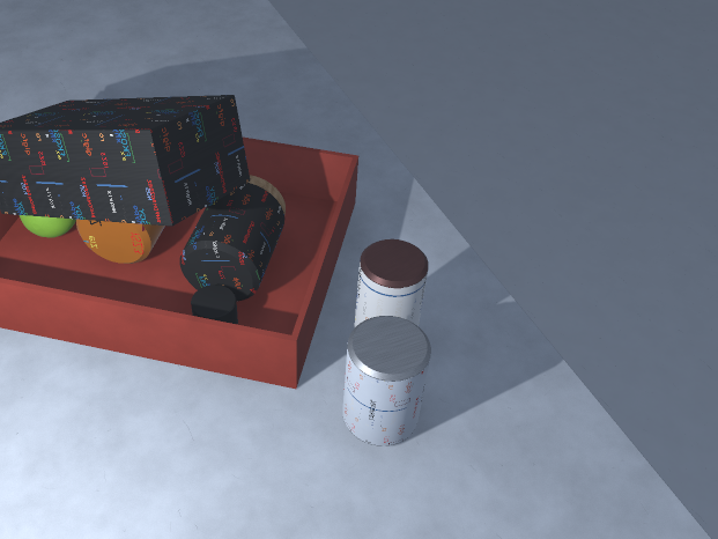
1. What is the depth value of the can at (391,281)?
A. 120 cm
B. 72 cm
B
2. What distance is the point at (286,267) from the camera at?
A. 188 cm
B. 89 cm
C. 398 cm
B
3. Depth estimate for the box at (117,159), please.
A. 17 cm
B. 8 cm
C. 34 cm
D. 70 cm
D
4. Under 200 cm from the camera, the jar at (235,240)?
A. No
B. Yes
B
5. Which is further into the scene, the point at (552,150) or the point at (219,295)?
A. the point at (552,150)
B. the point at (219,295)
A
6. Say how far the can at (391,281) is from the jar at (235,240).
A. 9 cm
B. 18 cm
B
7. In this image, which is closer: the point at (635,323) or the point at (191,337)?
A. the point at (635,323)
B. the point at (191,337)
B
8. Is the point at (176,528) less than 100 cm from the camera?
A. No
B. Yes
B
